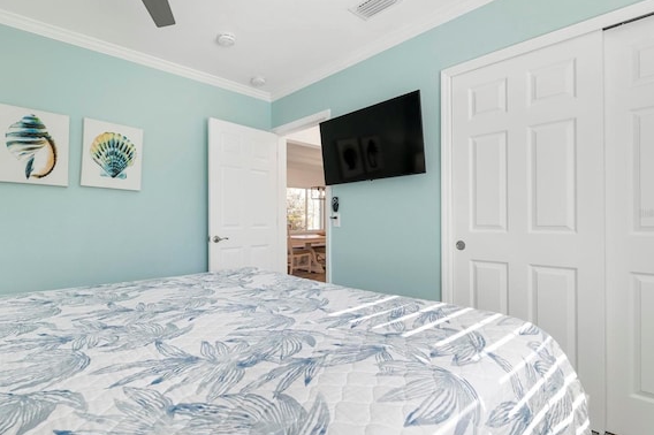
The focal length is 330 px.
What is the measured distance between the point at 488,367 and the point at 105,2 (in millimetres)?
2869

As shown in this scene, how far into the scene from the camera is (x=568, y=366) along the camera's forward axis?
3.63 ft

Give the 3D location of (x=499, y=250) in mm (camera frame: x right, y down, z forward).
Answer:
(1053, 200, 2106)

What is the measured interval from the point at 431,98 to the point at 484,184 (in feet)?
2.39

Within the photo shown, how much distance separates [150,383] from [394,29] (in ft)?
8.81

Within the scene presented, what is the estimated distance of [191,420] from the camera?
0.62m

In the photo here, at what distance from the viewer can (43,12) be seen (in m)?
2.16

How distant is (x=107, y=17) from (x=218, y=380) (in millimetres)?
2657

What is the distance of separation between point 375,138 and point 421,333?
1818 mm

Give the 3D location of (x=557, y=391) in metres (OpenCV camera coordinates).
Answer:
(0.67, 0.51, 1.01)

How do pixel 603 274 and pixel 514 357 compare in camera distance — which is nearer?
pixel 514 357

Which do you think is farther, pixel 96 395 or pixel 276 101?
pixel 276 101

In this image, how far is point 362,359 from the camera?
89 centimetres

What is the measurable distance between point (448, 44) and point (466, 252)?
1424mm

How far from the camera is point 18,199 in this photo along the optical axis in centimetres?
222

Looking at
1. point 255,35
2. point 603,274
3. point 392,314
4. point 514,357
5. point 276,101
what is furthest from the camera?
point 276,101

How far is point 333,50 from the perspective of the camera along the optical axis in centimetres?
281

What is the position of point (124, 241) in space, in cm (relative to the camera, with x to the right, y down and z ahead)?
(-170, 20, 271)

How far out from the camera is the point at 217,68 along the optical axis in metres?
3.07

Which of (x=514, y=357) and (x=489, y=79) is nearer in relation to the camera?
(x=514, y=357)

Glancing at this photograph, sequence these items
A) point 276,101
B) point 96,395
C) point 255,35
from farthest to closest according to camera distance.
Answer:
point 276,101, point 255,35, point 96,395

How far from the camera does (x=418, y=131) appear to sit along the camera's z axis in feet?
7.69

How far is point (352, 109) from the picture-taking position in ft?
9.53
